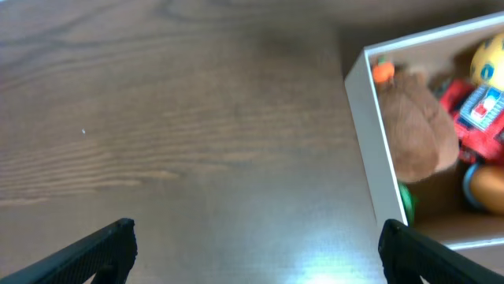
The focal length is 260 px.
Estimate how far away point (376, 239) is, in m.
0.31
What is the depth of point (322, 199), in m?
0.33
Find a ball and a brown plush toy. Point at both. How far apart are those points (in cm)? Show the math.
Ball: pixel (487, 73), depth ~ 24.6 cm
Brown plush toy: pixel (422, 139), depth ~ 22.8 cm
Offset across the image ~ 9.9 cm
Depth offset = 24.6 - 22.8 = 1.8 cm
Straight-line distance = sqrt(offset across the image**2 + depth offset**2) = sqrt(9.9**2 + 1.8**2) = 10.1 cm
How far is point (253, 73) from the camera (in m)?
0.35
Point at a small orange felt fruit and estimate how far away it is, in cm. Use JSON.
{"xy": [383, 69], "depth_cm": 25.5}
